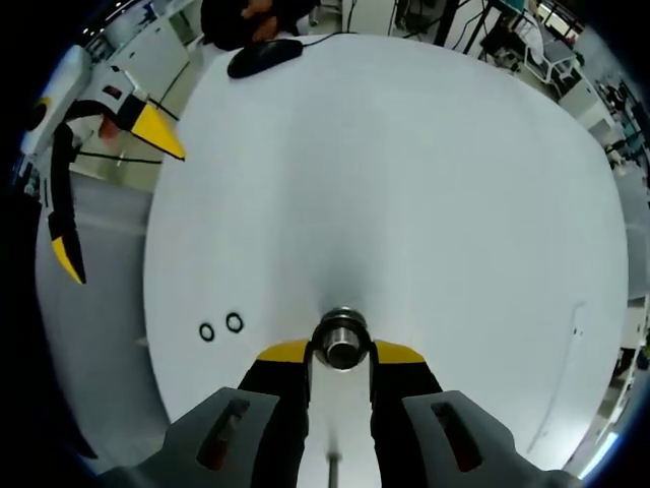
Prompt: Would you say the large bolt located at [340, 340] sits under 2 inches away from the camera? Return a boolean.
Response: False

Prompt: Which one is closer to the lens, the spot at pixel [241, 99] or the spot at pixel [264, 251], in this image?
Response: The spot at pixel [264, 251]

